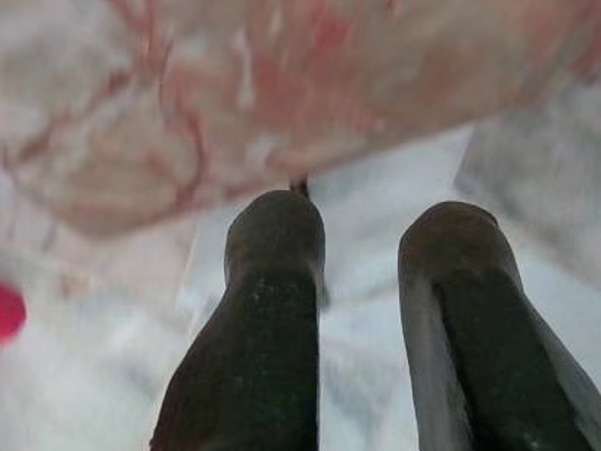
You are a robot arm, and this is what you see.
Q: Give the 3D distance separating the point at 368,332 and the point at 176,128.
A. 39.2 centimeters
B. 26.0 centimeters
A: A.
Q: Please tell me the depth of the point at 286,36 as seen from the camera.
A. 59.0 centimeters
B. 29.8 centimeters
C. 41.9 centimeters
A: C.
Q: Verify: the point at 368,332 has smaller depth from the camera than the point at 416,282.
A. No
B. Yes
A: A.
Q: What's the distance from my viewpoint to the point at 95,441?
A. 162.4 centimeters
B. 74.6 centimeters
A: B.
